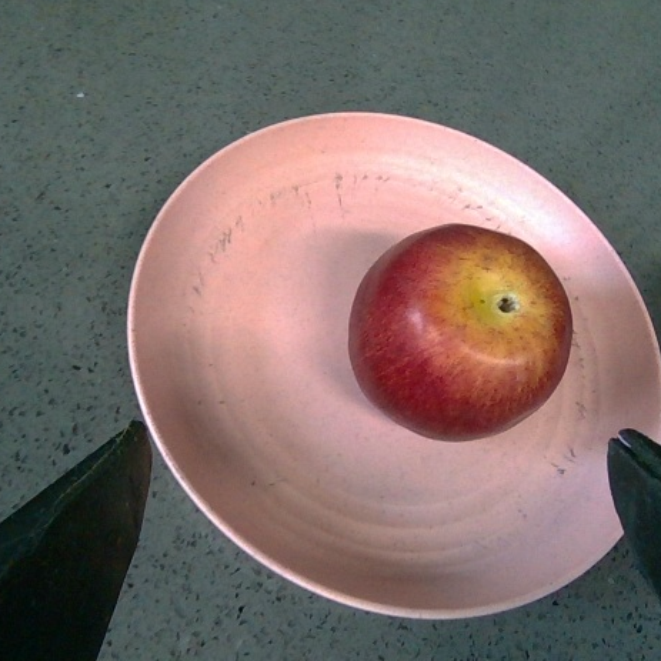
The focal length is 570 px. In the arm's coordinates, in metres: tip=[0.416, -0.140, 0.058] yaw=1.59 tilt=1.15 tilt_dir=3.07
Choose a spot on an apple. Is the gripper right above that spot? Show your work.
Apple: at (460, 324)
Spot straight below the gripper: (278, 564)
Offset right in the image ≈ 0.046 m
Offset up in the image ≈ 0.066 m
Image right, in the arm's axes = (cos(yaw), sin(yaw)) = (cos(1.59), sin(1.59)) = (-0.019, 1.000)
Image up, in the arm's axes = (-sin(yaw), cos(yaw)) = (-1.000, -0.019)
Move = offset right × image right + offset up × image up = 0.046 × (-0.019, 1.000) + 0.066 × (-1.000, -0.019) = (-0.067, 0.045) m
New position = tip + move = (0.416, -0.140) + (-0.067, 0.045) = (0.349, -0.095) m
Distance to move = √((-0.067)² + 0.045²) = 0.081 m
Lined up (within 0.02 m)? 0.081 ≥ 0.02, so no
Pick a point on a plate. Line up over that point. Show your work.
Plate: at (384, 518)
Spot straight below the gripper: (278, 564)
Offset right in the image ≈ 0.042 m
Offset up in the image ≈ 0.023 m
Image right, in the arm's axes = (cos(yaw), sin(yaw)) = (cos(1.59), sin(1.59)) = (-0.019, 1.000)
Image up, in the arm's axes = (-sin(yaw), cos(yaw)) = (-1.000, -0.019)
Move = offset right × image right + offset up × image up = 0.042 × (-0.019, 1.000) + 0.023 × (-1.000, -0.019) = (-0.024, 0.042) m
New position = tip + move = (0.416, -0.140) + (-0.024, 0.042) = (0.392, -0.098) m
Distance to move = √((-0.024)² + 0.042²) = 0.048 m
Already lined up (within 0.02 m)? 0.048 ≥ 0.02, so no
